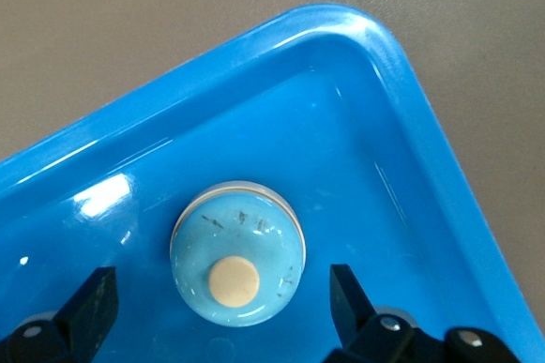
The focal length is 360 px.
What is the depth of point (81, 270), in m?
0.19
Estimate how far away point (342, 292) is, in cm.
12.7
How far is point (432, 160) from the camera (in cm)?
15.0
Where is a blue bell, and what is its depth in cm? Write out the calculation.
Position in the image: (236, 266)
Endpoints: (237, 181), (237, 325)
Apparent size = 325 − 181 = 144 px
Physical size ≈ 6.2 cm
Depth = focal length × physical size / apparent size = 360 × 6.2 / 144 = 15.5 cm
